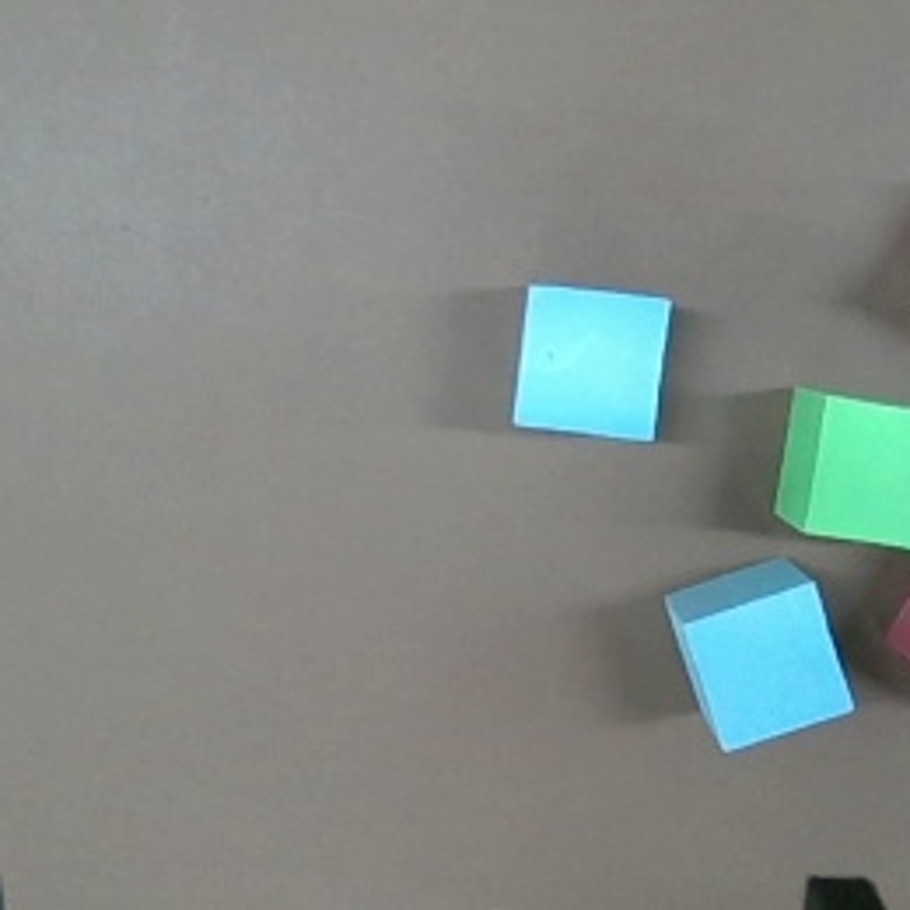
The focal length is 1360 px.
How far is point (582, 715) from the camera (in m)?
0.647
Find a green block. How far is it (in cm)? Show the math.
Pixel: (869, 470)
Endpoints: (858, 542), (881, 404)
Span in pixels = sqrt((881 - 858)^2 + (542 - 404)^2) = 140 px
Real span: about 5.9 cm
Distance = focal length * real span / span in pixels = 1360 * 5.9 / 140 = 57.3 cm
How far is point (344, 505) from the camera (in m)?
0.638
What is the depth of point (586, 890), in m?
0.656
